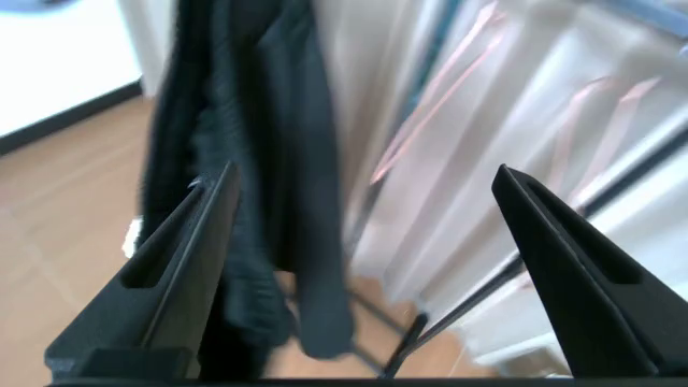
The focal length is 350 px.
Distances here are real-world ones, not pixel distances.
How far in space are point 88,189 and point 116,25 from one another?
0.719 meters

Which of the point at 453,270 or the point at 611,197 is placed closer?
the point at 611,197

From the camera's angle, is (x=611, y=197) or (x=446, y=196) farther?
(x=446, y=196)

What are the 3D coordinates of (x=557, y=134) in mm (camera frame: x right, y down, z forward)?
(423, -116, 683)

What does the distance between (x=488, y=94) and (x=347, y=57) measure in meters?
0.334

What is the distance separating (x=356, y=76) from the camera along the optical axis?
2.850 ft

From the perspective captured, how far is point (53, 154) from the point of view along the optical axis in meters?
1.534

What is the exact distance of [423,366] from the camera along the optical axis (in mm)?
1245

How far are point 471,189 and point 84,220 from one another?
1.444 metres

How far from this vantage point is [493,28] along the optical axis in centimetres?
61.4

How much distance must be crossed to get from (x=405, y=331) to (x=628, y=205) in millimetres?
868

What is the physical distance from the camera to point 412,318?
4.398ft

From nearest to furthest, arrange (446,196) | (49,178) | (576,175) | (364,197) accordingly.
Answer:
(576,175), (446,196), (364,197), (49,178)

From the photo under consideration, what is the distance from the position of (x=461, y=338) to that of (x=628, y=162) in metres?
0.968

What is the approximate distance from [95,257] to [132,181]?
37.7 centimetres

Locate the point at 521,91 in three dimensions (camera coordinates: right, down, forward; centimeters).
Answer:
(31.3, -17.8, 60.7)

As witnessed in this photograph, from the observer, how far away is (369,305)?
1.342 m

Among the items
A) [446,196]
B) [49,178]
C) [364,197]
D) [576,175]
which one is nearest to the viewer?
[576,175]

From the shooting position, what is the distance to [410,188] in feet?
3.245

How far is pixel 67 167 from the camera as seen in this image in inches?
59.40

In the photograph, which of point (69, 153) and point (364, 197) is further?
point (69, 153)

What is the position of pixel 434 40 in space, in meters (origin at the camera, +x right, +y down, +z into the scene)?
(0.179, -0.298, 0.675)

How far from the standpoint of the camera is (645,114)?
1.747 ft
